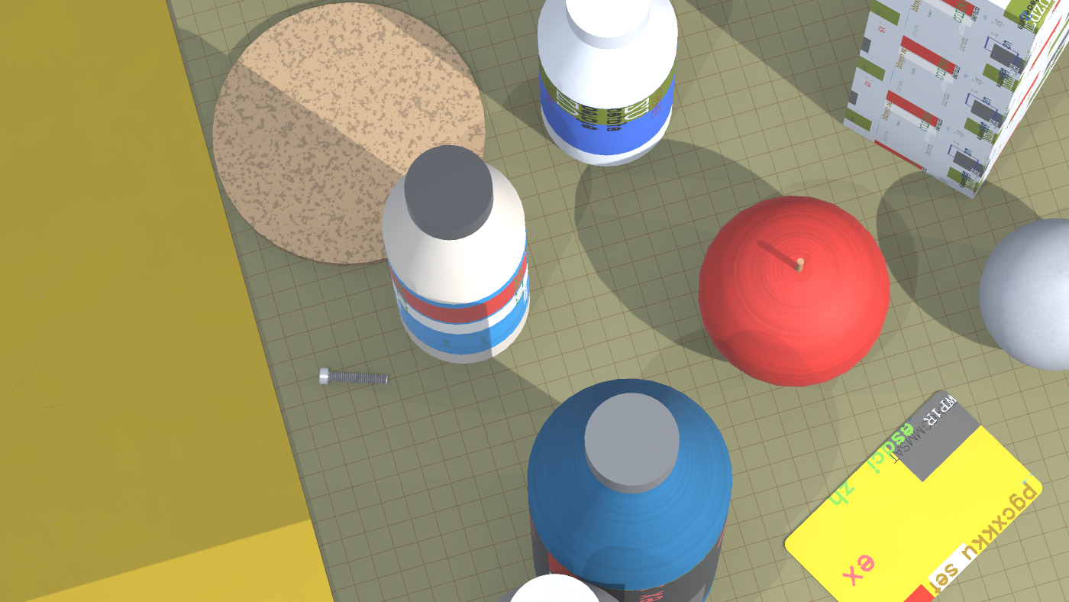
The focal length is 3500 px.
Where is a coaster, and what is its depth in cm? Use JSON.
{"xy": [337, 125], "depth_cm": 134.5}
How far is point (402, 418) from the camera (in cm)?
132.1
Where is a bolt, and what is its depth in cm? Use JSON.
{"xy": [350, 377], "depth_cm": 132.0}
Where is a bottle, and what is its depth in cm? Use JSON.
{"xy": [457, 255], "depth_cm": 120.5}
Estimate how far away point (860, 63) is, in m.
1.271
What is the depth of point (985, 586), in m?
1.301
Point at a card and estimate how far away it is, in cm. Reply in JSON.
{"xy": [915, 509], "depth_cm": 130.8}
